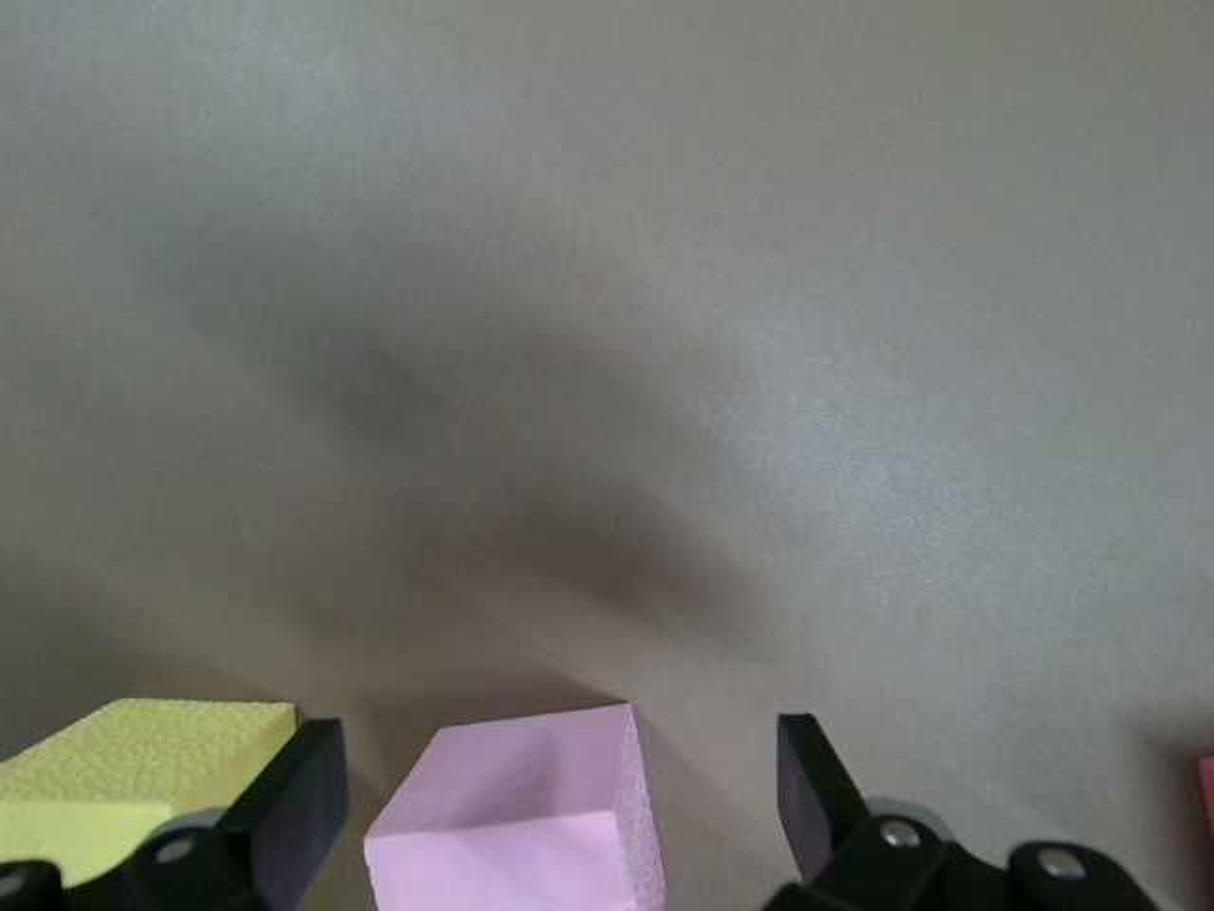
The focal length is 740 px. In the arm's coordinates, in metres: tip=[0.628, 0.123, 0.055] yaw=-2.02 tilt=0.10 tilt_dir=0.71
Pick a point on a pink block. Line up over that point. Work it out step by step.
Pink block: pixel (515, 818)
Spot straight below the gripper: (590, 641)
Gap right in the picture ≈ -0.012 m
Gap up in the picture ≈ -0.025 m
Picture right, in the arm's axes = (cos(yaw), sin(yaw)) = (cos(-2.02), sin(-2.02)) = (-0.434, -0.901)
Picture up, in the arm's axes = (-sin(yaw), cos(yaw)) = (0.901, -0.434)
Move = gap right × picture right + gap up × picture up = -0.012 × (-0.434, -0.901) + (-0.025) × (0.901, -0.434) = (-0.017, 0.022) m
Goal = tip + move = (0.628, 0.123) + (-0.017, 0.022) = (0.611, 0.145) m
Length of the move = √((-0.017)² + 0.022²) = 0.028 m
Lined up before the move (within 0.02 m)? 0.028 ≥ 0.02, so no
